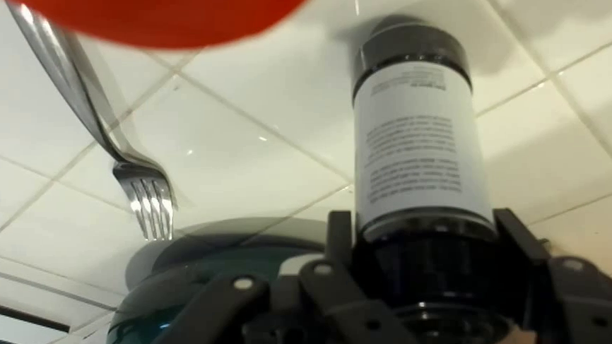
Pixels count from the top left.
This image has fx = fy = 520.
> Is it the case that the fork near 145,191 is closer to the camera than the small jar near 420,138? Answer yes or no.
No.
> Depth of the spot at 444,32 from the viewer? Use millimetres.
188
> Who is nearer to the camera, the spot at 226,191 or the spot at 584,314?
spot at 584,314
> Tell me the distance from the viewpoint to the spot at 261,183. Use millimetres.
283
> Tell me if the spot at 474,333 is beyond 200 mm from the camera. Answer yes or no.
No.
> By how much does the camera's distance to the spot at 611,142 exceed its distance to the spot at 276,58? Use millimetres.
39
